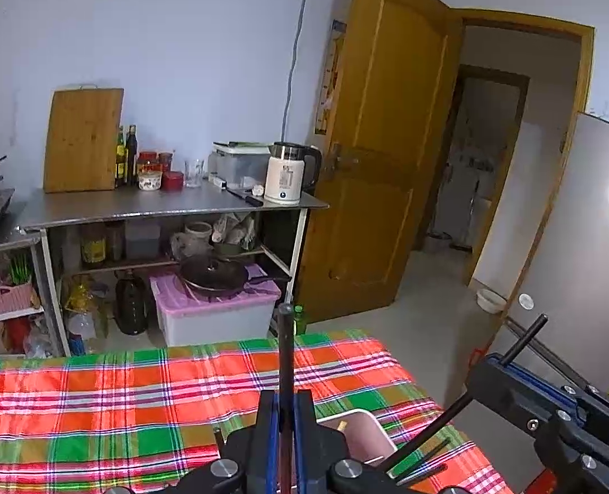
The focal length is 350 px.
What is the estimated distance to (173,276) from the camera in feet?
4.753

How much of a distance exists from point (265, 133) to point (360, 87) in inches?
20.45

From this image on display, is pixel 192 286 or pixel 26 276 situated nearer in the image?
pixel 26 276

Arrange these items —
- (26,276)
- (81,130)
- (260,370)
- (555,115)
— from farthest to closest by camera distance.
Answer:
(555,115)
(81,130)
(26,276)
(260,370)

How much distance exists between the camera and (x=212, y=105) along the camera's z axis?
1468 millimetres

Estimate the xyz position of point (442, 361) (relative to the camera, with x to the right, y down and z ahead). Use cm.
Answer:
(79.4, 62.1, 177.4)

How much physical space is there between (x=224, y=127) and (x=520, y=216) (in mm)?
2356

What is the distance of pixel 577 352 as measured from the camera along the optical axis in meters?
0.806

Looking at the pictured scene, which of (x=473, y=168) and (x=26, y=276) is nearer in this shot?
(x=26, y=276)

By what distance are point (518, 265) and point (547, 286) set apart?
1.888 m

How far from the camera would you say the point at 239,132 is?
159.6cm

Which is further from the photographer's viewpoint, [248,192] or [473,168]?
[473,168]

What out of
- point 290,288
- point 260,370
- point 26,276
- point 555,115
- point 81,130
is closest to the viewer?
point 260,370

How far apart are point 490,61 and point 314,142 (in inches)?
83.94

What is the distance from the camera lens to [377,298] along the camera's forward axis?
214.6 cm

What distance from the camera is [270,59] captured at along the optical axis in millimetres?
1517

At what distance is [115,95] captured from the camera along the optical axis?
3.851 ft

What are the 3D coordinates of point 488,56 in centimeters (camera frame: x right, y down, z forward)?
(164.1, -180.3, 247.0)

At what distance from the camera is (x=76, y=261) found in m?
1.229

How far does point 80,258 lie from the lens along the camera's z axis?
1242mm

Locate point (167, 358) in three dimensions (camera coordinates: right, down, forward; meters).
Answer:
(-0.218, 0.172, 0.498)

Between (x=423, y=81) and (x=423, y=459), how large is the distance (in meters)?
1.762

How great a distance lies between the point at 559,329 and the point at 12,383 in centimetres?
136.8
